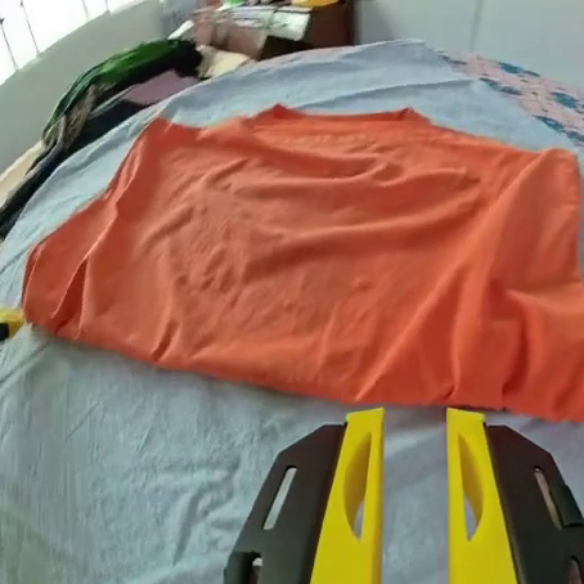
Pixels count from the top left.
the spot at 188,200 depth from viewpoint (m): 0.400
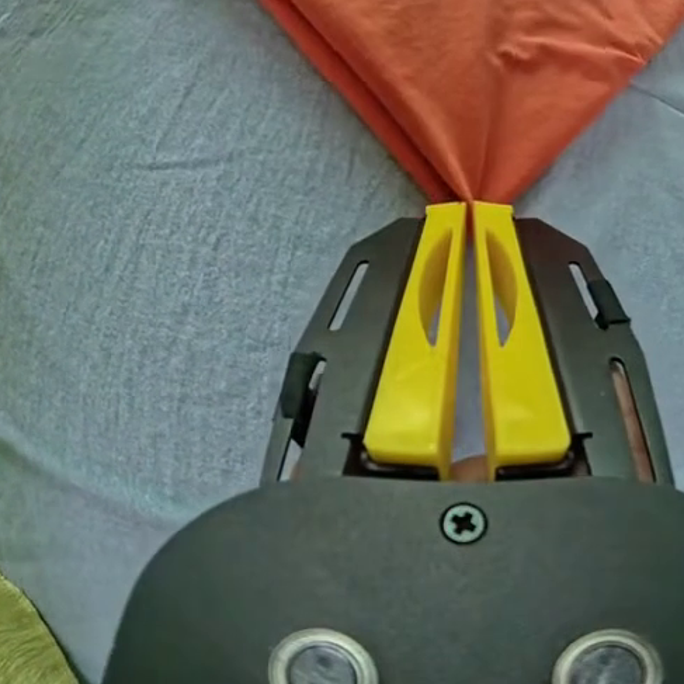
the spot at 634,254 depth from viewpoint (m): 0.150
